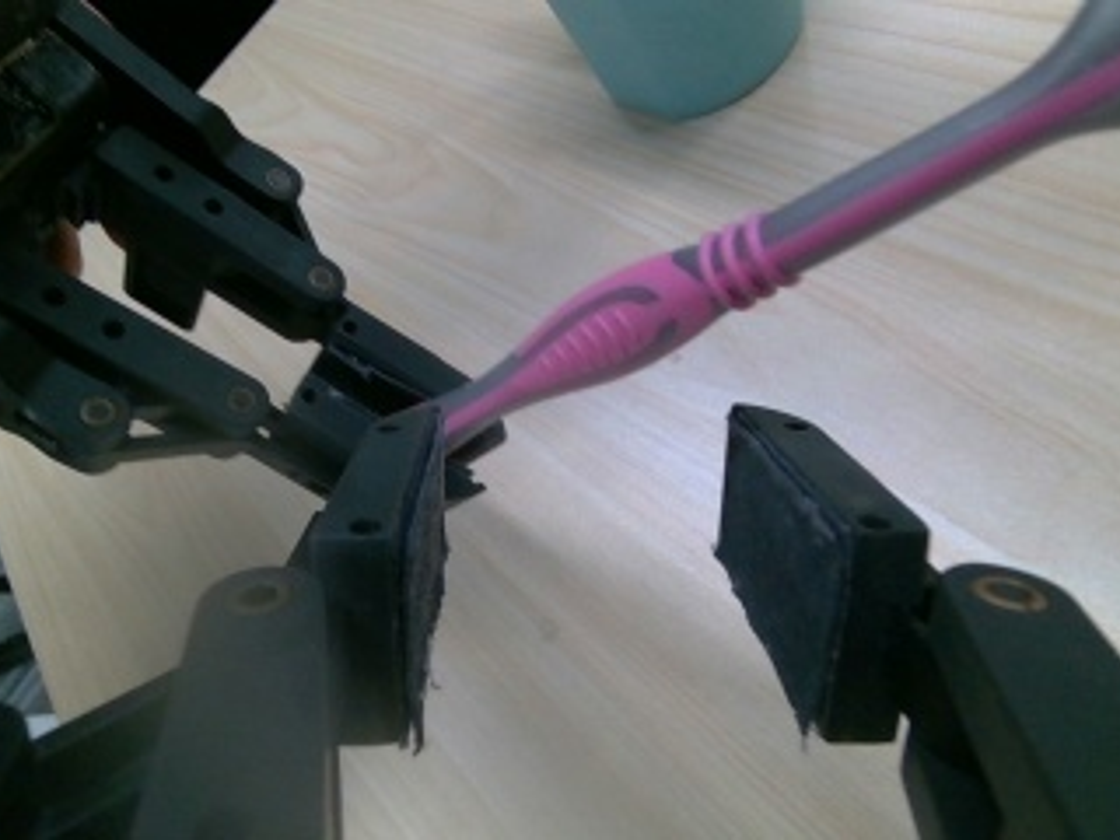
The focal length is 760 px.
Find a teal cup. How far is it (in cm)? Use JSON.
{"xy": [680, 54], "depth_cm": 23.9}
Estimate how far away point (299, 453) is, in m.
0.14
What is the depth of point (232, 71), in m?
0.45
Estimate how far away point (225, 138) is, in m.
0.15
